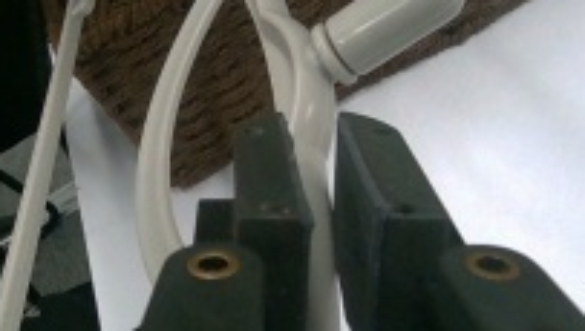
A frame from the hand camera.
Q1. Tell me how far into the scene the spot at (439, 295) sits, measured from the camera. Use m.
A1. Depth: 0.070 m.

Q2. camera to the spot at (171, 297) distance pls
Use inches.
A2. Estimated at 2.6 in.

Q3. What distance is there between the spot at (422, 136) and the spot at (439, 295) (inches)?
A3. Approximately 10.6 in.

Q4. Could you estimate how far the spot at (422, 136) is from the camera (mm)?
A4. 334 mm, roughly.

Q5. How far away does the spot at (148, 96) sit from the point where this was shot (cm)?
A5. It's about 32.8 cm away.

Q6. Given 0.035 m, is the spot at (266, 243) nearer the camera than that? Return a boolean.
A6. False

